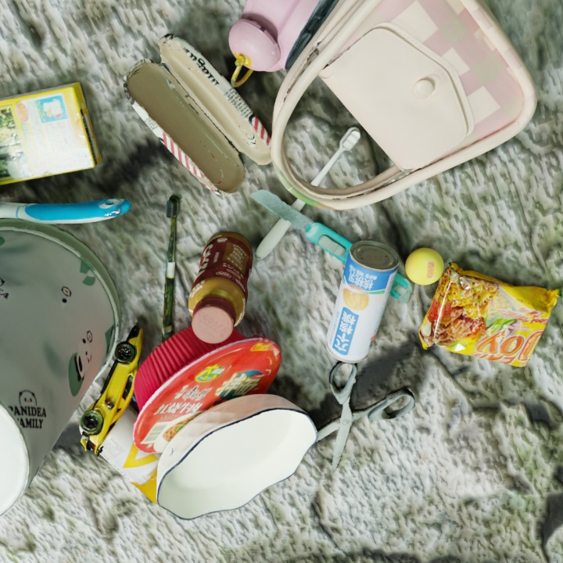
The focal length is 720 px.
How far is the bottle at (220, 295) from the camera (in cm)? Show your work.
Edges: (237, 233), (204, 342)
Physical size ~ 11.7 cm
Apparent size = sqrt((237 - 204)**2 + (342 - 233)**2) = 114 px
Depth = focal length * physical size / apparent size = 720 * 11.7 / 114 = 73.9 cm
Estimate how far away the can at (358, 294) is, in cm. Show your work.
Edges: (379, 242), (345, 362)
Physical size ~ 13.7 cm
Apparent size = sqrt((379 - 345)**2 + (362 - 242)**2) = 125 px
Depth = focal length * physical size / apparent size = 720 * 13.7 / 125 = 78.9 cm
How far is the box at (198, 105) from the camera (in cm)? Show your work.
Edges: (160, 38), (267, 164)
Physical size ~ 16.4 cm
Apparent size = sqrt((267 - 160)**2 + (164 - 38)**2) = 165 px
Depth = focal length * physical size / apparent size = 720 * 16.4 / 165 = 71.6 cm
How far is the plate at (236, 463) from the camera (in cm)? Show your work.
Edges: (158, 504), (306, 412)
Physical size ~ 20.6 cm
Apparent size = sqrt((306 - 158)**2 + (504 - 412)**2) = 174 px
Depth = focal length * physical size / apparent size = 720 * 20.6 / 174 = 85.2 cm
